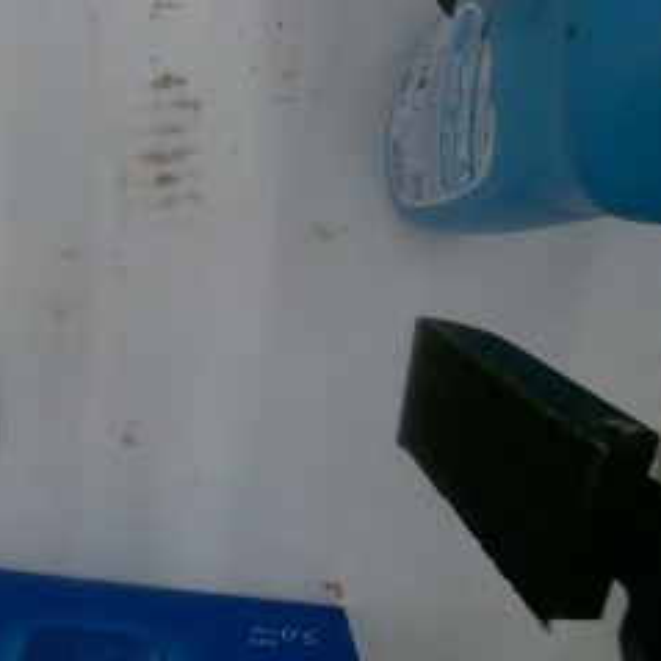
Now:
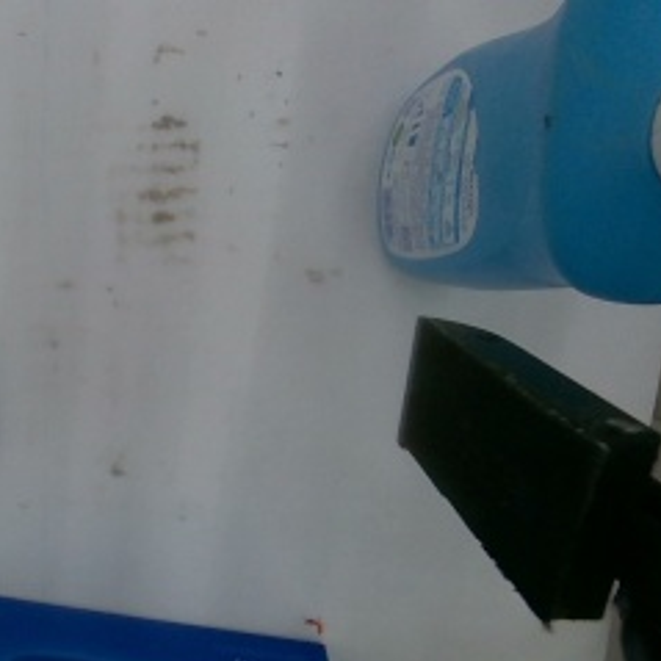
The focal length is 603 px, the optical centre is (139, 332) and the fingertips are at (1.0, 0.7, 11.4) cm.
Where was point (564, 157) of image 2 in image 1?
[589, 68]
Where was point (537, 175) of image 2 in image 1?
[560, 91]
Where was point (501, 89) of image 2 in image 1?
[518, 8]
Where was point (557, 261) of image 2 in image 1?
[584, 186]
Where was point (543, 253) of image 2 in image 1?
[569, 178]
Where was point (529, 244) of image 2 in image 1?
[553, 171]
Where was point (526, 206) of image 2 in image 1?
[548, 127]
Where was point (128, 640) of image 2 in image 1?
[146, 608]
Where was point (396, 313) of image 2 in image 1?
[408, 268]
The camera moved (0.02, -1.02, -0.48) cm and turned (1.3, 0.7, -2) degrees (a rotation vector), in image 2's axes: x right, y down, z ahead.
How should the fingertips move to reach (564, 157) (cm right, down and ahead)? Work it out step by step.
Same point in image 1: (589, 68)
Lens distortion: small
Without the rotation = (589, 68) rotated by (-1.3, -0.7, 2) degrees = (582, 102)
Parallax in y = 102 − 157 = -55 px
Pixels from centre = 102 − 332 = -230 px
Depth = (focal length × move down − pixels from centre × move ahead) / parallax = (603 × (-1.02) − (-230) × (-0.48)) / (-55) = (-615.06 − 110.4) / (-55) = -725.46 / (-55) = 13.2 cm
Right of the camera = (x − centre x) × depth / focal length = (564 − 139) × 13.2 / 603 = 9.3 cm
Down from the camera = (y − centre y) × depth / focal length = (157 − 332) × 13.2 / 603 = -3.8 cm
From the fingertips = (right, down, depth) − fingertips = (9.3, -3.8, 13.2) − (1.0, 0.7, 11.4) = (8.3, -4.5, 1.8) cm
Would closing now pinch that exact spot? no
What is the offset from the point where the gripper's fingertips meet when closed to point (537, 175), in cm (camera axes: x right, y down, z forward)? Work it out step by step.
Same point in image 1: (560, 91)
Lens distortion: small
Without the rotation = (560, 91) rotated by (-1.3, -0.7, 2) degrees = (553, 123)
Parallax in y = 123 − 175 = -52 px
Pixels from centre = 123 − 332 = -209 px
Depth = (focal length × move down − pixels from centre × move ahead) / parallax = (603 × (-1.02) − (-209) × (-0.48)) / (-52) = (-615.06 − 100.32) / (-52) = -715.38 / (-52) = 13.8 cm
Right of the camera = (x − centre x) × depth / focal length = (537 − 139) × 13.8 / 603 = 9.1 cm
Down from the camera = (y − centre y) × depth / focal length = (175 − 332) × 13.8 / 603 = -3.6 cm
From the fingertips = (right, down, depth) − fingertips = (9.1, -3.6, 13.8) − (1.0, 0.7, 11.4) = (8.1, -4.3, 2.4) cm
Would closing now pinch that exact spot? no
